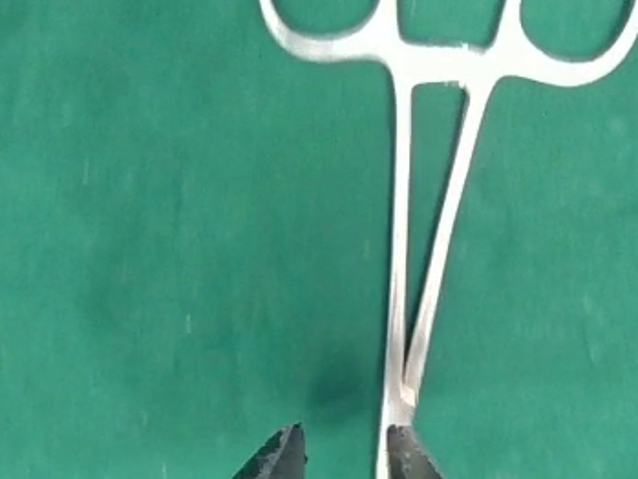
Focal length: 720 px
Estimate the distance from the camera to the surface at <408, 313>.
5.9 inches
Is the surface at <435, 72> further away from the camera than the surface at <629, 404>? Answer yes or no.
no
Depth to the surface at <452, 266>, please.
5.7 inches
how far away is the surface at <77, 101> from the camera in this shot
5.3 inches
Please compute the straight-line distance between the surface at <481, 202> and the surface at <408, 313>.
1.1 inches
